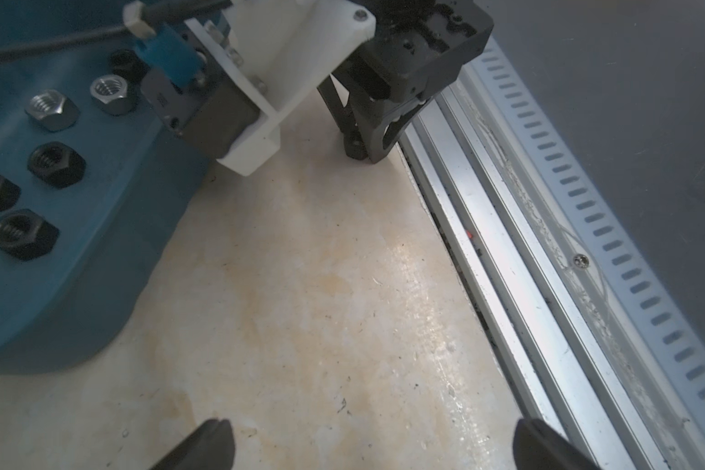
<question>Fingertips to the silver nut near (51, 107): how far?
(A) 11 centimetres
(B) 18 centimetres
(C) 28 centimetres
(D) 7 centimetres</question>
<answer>(C) 28 centimetres</answer>
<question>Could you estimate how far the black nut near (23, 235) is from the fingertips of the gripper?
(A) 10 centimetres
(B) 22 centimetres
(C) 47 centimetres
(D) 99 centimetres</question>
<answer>(B) 22 centimetres</answer>
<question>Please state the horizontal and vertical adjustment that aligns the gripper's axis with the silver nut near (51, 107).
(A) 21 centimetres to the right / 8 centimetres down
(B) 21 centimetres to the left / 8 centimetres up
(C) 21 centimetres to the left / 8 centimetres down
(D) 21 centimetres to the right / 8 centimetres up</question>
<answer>(B) 21 centimetres to the left / 8 centimetres up</answer>
